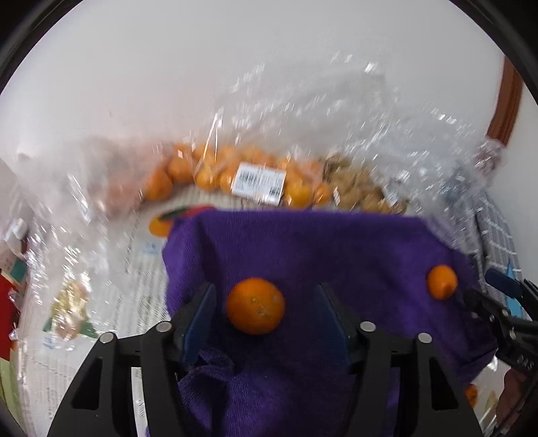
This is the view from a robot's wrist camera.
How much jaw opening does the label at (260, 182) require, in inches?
2.3
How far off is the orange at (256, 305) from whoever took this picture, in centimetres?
13.3
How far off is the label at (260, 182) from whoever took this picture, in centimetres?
22.9
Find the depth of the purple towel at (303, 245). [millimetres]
198
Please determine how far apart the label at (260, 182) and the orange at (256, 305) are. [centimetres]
14.3
